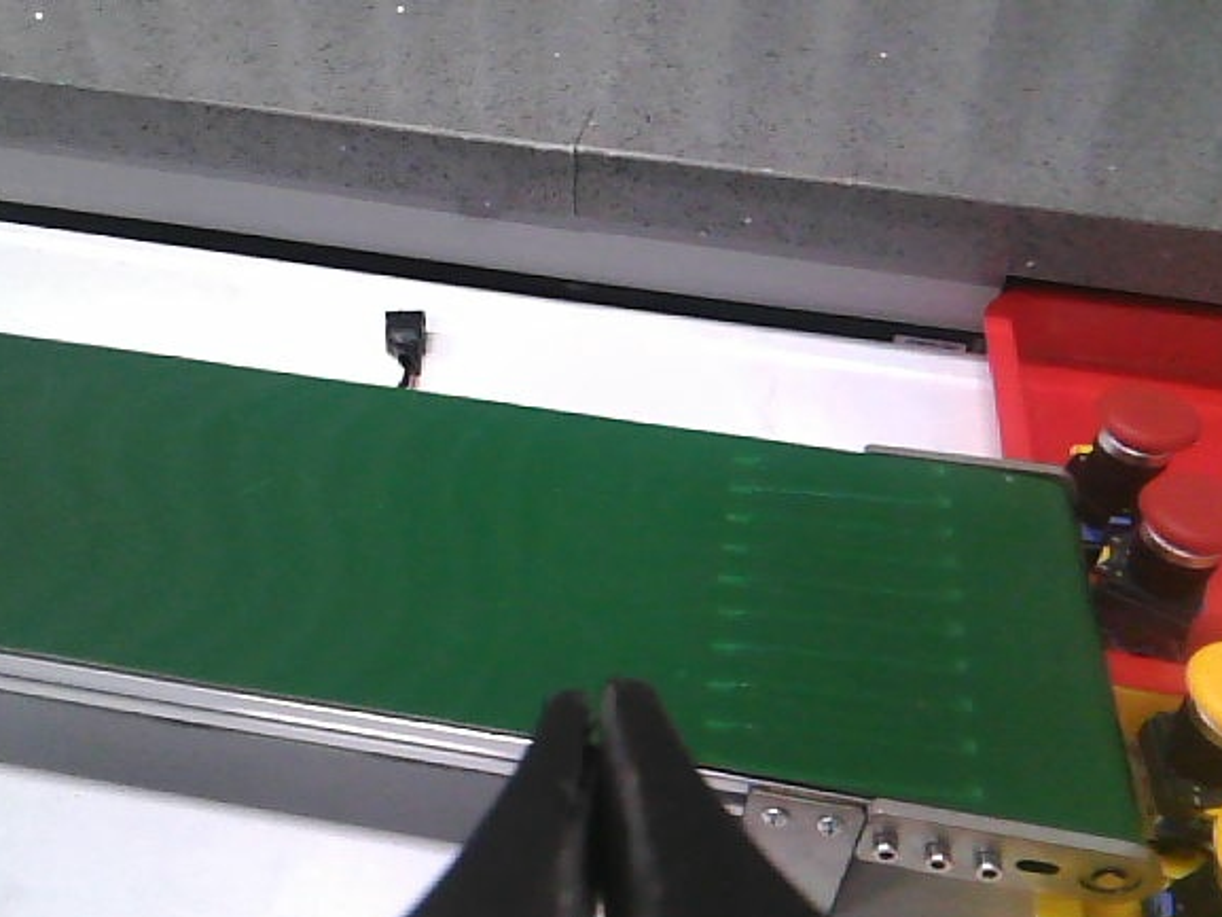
Input: To centre the red tray at pixel (x=1062, y=348) in the next shot, should the wrist yaw left or right?
Output: right
Input: If the red button at pixel (x=1153, y=422) were pushed sideways toward the image's nearest edge, would it go right or left?
Output: right
